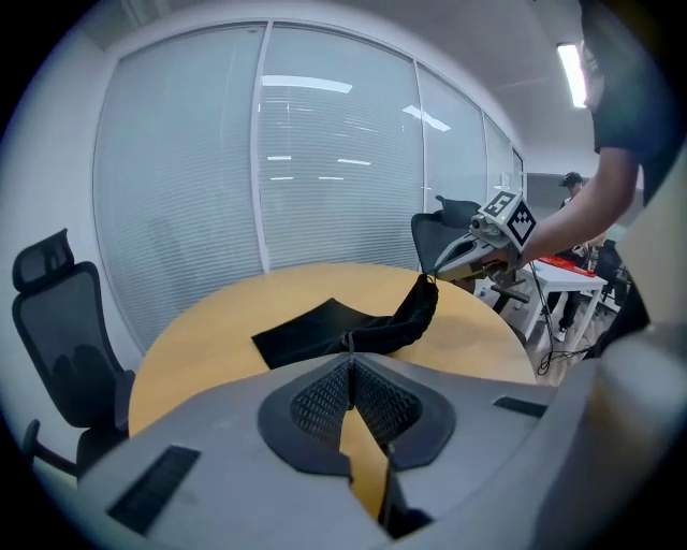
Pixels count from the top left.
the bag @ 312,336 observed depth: 33.0 centimeters
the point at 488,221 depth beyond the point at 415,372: 15.0 centimeters
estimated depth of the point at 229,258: 72.6 centimeters
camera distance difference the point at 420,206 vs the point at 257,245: 29.5 centimeters
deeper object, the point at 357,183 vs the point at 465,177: the point at 465,177
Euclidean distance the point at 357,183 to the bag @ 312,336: 84.9 centimeters
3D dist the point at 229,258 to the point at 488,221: 98.7 centimeters
